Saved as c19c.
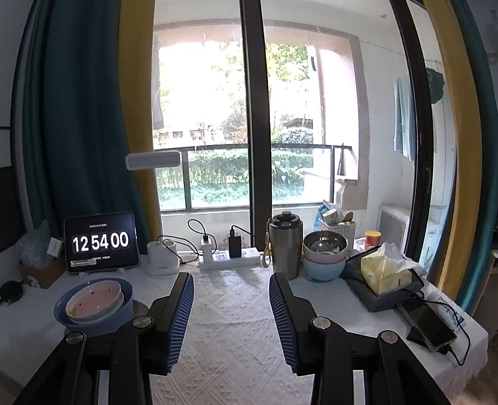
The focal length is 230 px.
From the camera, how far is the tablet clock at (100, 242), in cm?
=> 60.7 centimetres
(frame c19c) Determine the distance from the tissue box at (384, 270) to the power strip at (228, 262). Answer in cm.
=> 42.6 centimetres
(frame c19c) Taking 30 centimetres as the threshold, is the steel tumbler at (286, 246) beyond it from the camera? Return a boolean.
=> True
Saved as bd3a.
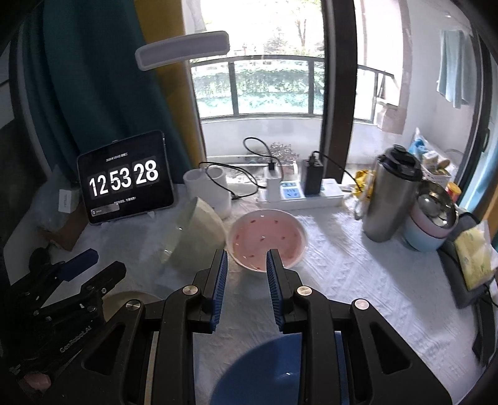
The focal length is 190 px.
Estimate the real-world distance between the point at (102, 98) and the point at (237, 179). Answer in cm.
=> 40.1 centimetres
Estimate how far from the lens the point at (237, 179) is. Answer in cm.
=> 47.2 centimetres
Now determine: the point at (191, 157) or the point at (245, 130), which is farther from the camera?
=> The point at (245, 130)
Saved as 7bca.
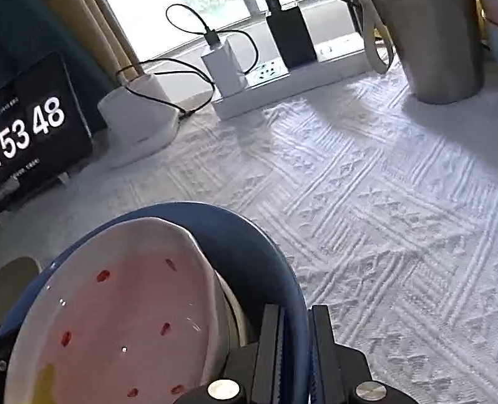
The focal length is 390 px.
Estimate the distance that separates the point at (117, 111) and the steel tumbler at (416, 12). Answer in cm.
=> 36.3 centimetres
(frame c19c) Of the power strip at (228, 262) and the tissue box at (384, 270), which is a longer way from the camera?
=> The power strip
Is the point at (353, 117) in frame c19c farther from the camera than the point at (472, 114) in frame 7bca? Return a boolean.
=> True
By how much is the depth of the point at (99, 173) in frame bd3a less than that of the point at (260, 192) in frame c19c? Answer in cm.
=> 46.2 centimetres
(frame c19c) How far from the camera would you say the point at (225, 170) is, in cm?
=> 220.9 centimetres
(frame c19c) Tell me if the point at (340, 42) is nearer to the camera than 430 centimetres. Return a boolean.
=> True
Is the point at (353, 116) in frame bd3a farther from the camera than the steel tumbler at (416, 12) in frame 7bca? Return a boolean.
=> True
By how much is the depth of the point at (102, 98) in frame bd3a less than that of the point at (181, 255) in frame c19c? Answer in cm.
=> 43.5 centimetres
